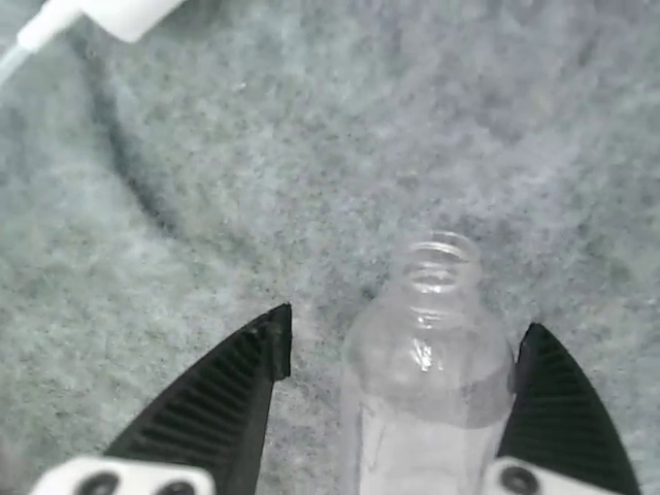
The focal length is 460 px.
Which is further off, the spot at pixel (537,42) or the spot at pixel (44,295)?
the spot at pixel (44,295)

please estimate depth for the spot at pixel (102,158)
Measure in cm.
12.2 centimeters

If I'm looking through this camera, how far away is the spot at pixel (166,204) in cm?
12.7 centimeters

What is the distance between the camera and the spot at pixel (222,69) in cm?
11.2 centimeters

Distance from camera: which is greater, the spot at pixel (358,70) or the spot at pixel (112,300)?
the spot at pixel (112,300)

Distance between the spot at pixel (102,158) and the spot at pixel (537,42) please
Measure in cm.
11.1 centimeters

